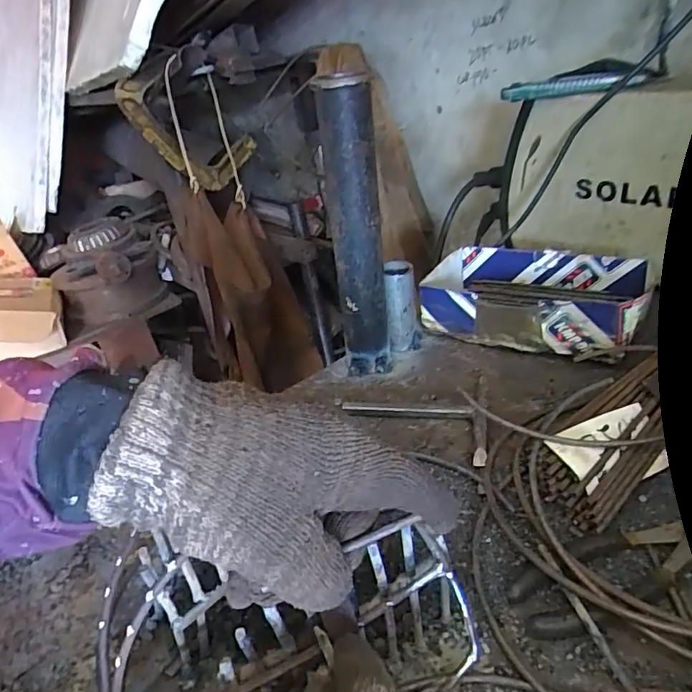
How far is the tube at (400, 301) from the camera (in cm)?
61.6
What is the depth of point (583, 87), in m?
0.630
